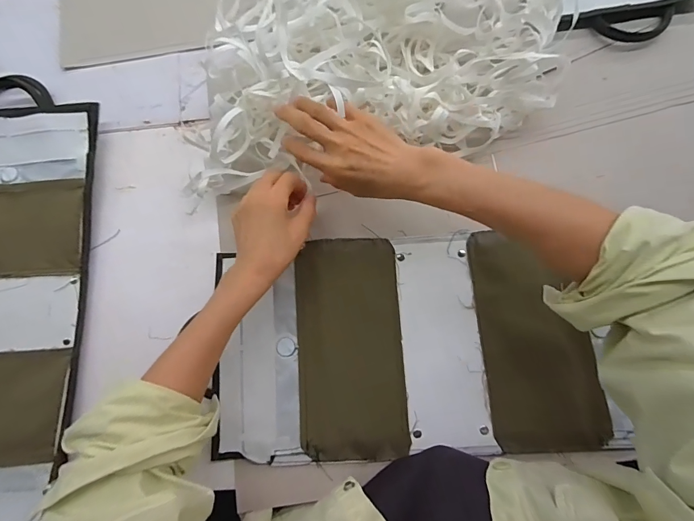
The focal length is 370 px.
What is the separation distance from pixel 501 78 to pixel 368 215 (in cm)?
23.0

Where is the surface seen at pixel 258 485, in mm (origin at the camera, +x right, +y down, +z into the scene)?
(-97, 247, 406)

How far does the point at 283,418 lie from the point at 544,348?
30.6 centimetres

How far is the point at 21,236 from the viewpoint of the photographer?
0.46m

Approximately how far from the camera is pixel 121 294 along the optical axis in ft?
1.49

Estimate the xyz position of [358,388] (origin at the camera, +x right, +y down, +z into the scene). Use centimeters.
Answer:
(1.4, 14.6, 42.3)

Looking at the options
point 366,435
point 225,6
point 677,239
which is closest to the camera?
point 677,239

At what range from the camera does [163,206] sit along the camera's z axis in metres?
0.48

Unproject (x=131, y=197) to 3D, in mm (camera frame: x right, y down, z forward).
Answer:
(-285, -83, 487)

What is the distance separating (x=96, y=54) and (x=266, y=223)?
41.5 centimetres

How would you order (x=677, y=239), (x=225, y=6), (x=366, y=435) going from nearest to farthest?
1. (x=677, y=239)
2. (x=366, y=435)
3. (x=225, y=6)

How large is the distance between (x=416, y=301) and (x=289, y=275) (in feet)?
0.51

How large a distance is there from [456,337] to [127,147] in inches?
19.51

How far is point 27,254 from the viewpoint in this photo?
459 mm

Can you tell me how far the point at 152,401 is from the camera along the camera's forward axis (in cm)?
30.0

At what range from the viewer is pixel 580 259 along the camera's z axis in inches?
11.86

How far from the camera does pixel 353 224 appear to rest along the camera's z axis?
0.46 meters

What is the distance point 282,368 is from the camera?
1.388 feet

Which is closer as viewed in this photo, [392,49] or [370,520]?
[370,520]

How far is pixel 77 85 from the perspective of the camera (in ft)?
1.71

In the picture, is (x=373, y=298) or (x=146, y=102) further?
(x=146, y=102)

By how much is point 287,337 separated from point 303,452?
128mm

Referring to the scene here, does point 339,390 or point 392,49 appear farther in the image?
point 392,49
